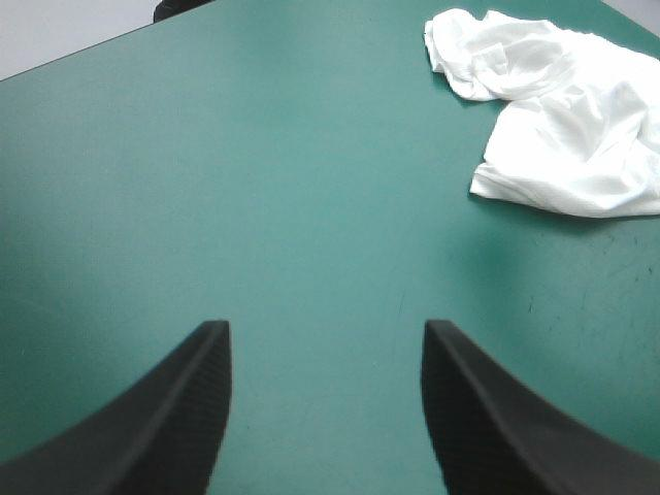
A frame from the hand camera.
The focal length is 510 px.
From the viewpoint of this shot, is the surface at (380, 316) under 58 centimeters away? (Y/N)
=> Y
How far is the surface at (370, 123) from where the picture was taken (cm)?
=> I'd say 55.3 centimeters.
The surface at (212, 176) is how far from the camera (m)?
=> Close to 0.497 meters.
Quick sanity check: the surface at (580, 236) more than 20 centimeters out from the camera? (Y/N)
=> Y
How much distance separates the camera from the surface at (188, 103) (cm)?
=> Maybe 54.7 centimeters.
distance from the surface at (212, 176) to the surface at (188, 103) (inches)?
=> Roughly 4.1 inches.
